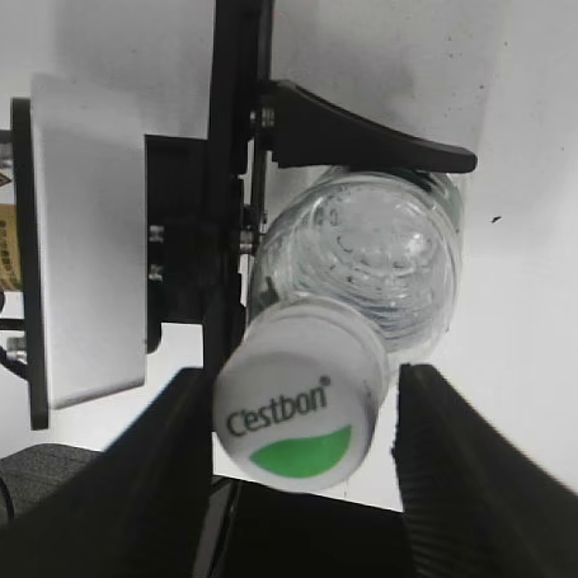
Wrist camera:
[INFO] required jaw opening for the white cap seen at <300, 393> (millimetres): 30
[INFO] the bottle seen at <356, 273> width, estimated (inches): 2.2
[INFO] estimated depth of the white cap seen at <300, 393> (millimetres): 111
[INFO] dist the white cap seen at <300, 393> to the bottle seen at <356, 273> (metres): 0.070
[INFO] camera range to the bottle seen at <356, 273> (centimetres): 17.6
